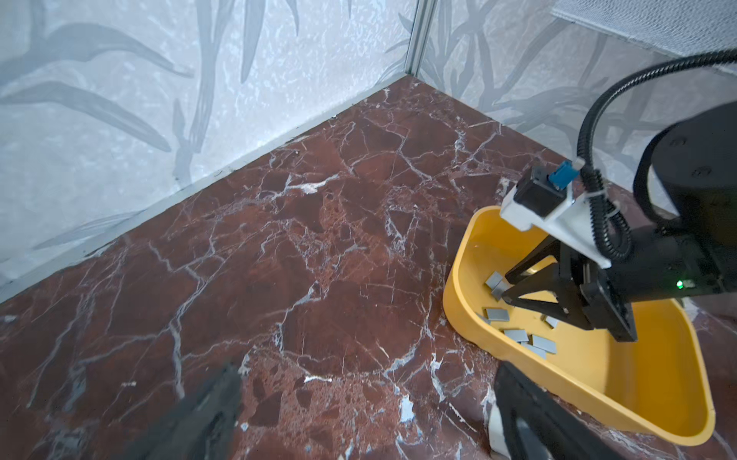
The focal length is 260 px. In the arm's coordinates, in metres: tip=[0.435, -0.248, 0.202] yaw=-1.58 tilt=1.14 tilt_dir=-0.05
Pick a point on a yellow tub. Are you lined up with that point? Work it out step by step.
Yellow tub: at (641, 385)
Spot straight below the gripper: (343, 421)
Error right in the image ≈ 0.324 m
Error up in the image ≈ 0.030 m
Image right, in the arm's axes = (cos(yaw), sin(yaw)) = (cos(-1.58), sin(-1.58)) = (-0.009, -1.000)
Image up, in the arm's axes = (-sin(yaw), cos(yaw)) = (1.000, -0.009)
Move = error right × image right + error up × image up = 0.324 × (-0.009, -1.000) + 0.030 × (1.000, -0.009) = (0.027, -0.324) m
New position = tip + move = (0.435, -0.248) + (0.027, -0.324) = (0.462, -0.572) m
Distance to move = √(0.027² + (-0.324)²) = 0.325 m
Lined up (within 0.02 m)? 0.325 ≥ 0.02, so no
